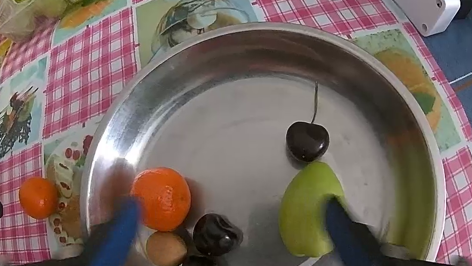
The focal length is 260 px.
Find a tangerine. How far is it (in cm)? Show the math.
Location: (161, 198)
Endpoints: (152, 168), (175, 229)
Size in pixels = √((175 − 152)² + (229 − 168)²) = 65 px
Physical size ≈ 4.0 cm
Depth = focal length × physical size / size in pixels = 260 × 4.0 / 65 = 16.0 cm
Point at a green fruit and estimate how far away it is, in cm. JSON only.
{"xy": [306, 214], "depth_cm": 12.9}
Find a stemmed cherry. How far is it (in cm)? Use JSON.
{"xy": [306, 142], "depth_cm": 15.6}
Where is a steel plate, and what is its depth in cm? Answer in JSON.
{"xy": [213, 55], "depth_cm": 18.8}
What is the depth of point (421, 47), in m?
0.182
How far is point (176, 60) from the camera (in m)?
0.183
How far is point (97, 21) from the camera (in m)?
0.262
